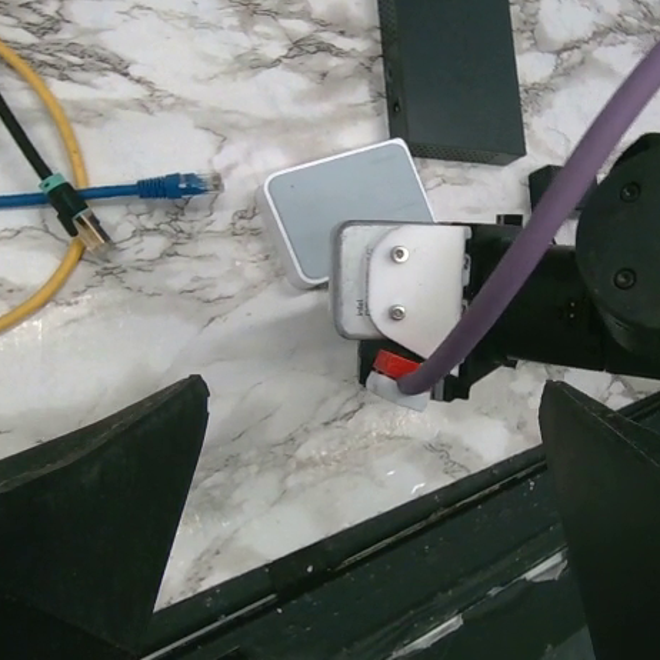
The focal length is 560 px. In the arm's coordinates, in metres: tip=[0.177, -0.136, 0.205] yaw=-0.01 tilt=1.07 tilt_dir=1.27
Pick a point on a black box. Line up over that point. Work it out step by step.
Black box: pixel (455, 109)
Going straight down, the gripper lands at: (228, 394)
Gap right in the image ≈ 0.140 m
Gap up in the image ≈ 0.193 m
Image right, in the arm's axes = (cos(yaw), sin(yaw)) = (cos(-0.01), sin(-0.01)) = (1.000, -0.010)
Image up, in the arm's axes = (-sin(yaw), cos(yaw)) = (0.010, 1.000)
Move = gap right * image right + gap up * image up = 0.140 * (1.000, -0.010) + 0.193 * (0.010, 1.000) = (0.142, 0.192) m
Goal = tip + move = (0.177, -0.136) + (0.142, 0.192) = (0.319, 0.056) m
Distance to move = sqrt(0.142^2 + 0.192^2) = 0.239 m
Already lined up (within 0.02 m)? 0.239 >= 0.02, so no
